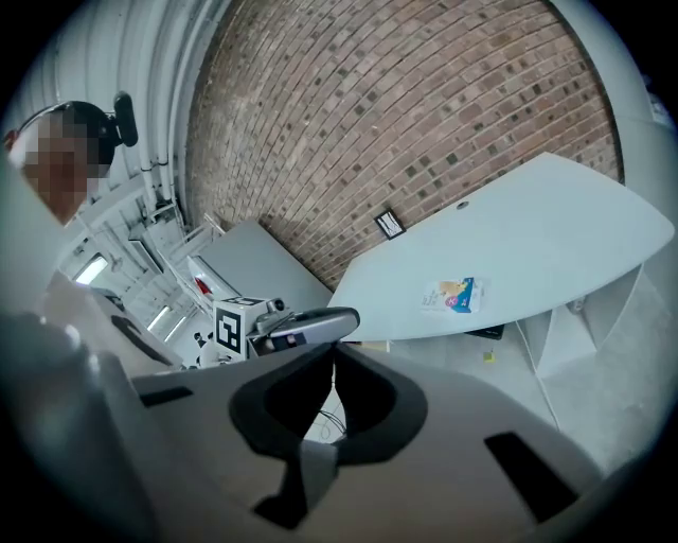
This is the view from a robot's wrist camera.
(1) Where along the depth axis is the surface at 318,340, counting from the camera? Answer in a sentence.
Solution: I'd say 6.8 in.
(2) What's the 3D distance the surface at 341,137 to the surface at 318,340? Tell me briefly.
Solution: About 33.4 in apart.
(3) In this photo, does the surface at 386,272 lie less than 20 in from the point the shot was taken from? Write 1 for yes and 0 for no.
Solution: 0
